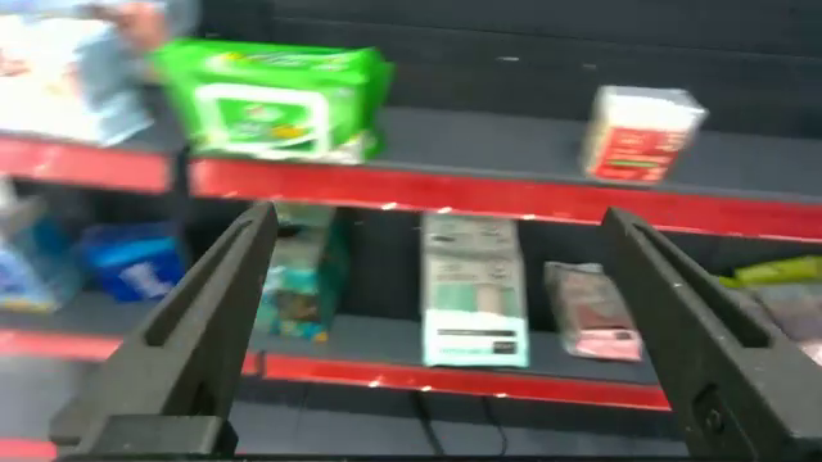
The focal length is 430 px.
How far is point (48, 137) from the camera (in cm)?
42.9
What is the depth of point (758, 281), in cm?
87.5
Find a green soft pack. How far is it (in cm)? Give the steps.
Position in the image: (272, 99)
Edge pixels: (172, 97), (381, 107)
Apparent size = √((381 − 172)² + (107 − 97)²) = 209 px
Real size ≈ 19.6 cm
Depth = focal length × real size ÷ apparent size = 430 × 19.6 ÷ 209 = 40.3 cm
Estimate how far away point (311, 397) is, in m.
0.984
